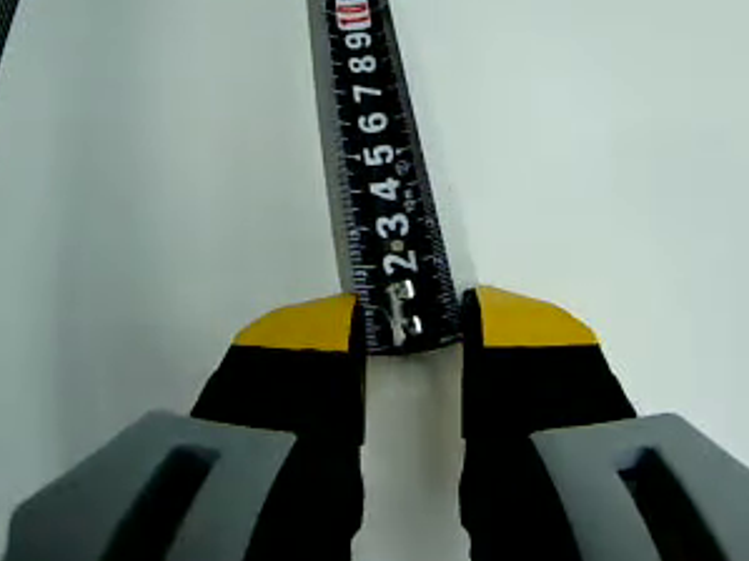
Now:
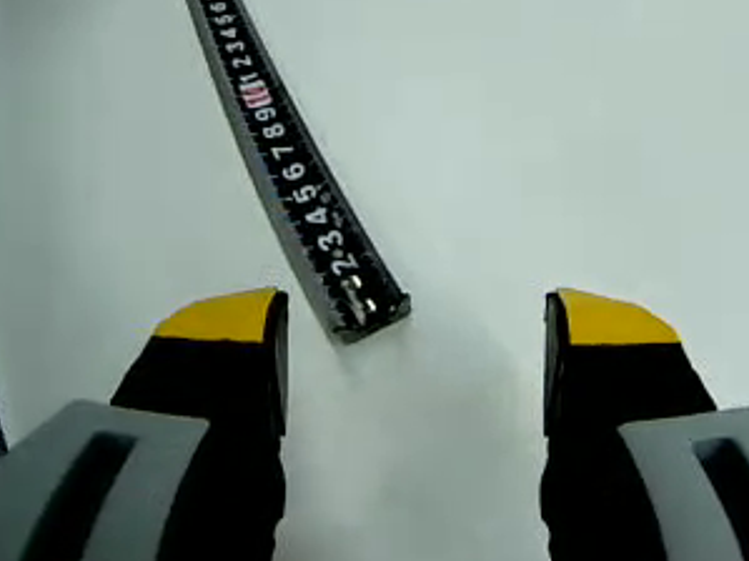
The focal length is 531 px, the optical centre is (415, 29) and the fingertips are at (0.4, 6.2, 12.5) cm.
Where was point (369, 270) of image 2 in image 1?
[430, 281]
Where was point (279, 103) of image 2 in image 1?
[377, 31]
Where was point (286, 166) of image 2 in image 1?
[365, 114]
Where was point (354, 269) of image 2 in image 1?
[411, 272]
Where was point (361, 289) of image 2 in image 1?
[412, 301]
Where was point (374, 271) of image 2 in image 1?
[435, 284]
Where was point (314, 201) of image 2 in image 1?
[387, 168]
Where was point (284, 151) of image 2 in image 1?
[368, 93]
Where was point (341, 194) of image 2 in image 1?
[423, 166]
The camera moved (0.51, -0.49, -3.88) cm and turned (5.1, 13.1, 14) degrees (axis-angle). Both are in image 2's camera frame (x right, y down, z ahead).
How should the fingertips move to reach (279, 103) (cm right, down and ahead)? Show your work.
Match in image 1: (377, 31)
Lens distortion: too large to triangulate
Depth by eye ~ 20.0 cm
Right of the camera ~ -5.3 cm
Down from the camera ~ 2.9 cm
Offset = (right, down, depth) - fingertips = (-5.3, 2.9, 20.0) - (0.4, 6.2, 12.5) = (-5.7, -3.3, 7.5) cm
Would the fingertips close on that exact spot? no
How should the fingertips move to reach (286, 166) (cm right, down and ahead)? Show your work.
Match in image 1: (365, 114)
Lens distortion: too large to triangulate
Depth by eye ~ 18.2 cm
Right of the camera ~ -4.6 cm
Down from the camera ~ 4.9 cm
Offset = (right, down, depth) - fingertips = (-4.6, 4.9, 18.2) - (0.4, 6.2, 12.5) = (-5.0, -1.3, 5.7) cm
Would the fingertips close on that exact spot? no
